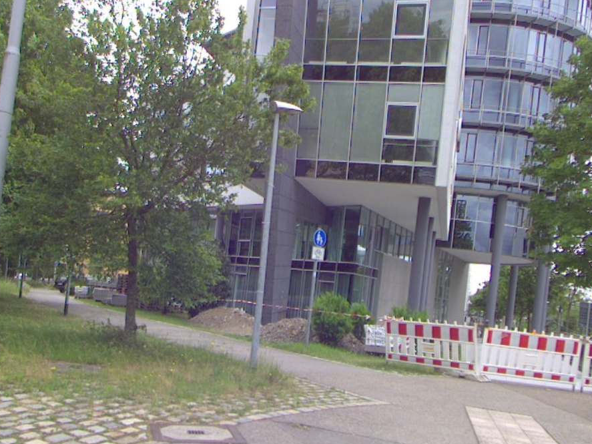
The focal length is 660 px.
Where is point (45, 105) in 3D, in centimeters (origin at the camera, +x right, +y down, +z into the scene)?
(-371, -166, 965)

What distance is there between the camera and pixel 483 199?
157 feet

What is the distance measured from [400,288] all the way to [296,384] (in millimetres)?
31186

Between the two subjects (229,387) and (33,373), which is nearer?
(33,373)

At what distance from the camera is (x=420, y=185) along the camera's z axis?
2609cm

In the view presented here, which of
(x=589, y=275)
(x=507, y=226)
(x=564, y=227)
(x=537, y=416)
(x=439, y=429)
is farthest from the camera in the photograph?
(x=507, y=226)

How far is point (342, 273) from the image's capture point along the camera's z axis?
1298 inches

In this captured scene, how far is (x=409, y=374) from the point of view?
1322 cm

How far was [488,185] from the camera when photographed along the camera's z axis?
150 ft

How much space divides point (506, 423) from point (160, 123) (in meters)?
6.75

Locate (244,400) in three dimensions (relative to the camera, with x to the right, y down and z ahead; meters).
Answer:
(-0.61, 2.03, 7.64)

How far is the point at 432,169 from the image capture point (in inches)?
1012

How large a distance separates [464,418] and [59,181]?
8887mm

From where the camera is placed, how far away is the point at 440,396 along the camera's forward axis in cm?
990

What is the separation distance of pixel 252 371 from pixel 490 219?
4089 cm

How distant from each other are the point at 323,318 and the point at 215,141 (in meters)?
8.25

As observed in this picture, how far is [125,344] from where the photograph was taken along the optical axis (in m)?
11.1

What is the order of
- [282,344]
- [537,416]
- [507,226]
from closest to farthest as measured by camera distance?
[537,416] → [282,344] → [507,226]

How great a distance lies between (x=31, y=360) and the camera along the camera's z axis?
832 centimetres

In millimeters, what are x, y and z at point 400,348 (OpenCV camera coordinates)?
(2575, 3050, 16452)

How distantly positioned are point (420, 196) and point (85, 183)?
19796mm

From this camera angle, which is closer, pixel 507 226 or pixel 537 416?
pixel 537 416

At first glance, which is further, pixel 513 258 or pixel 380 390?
pixel 513 258
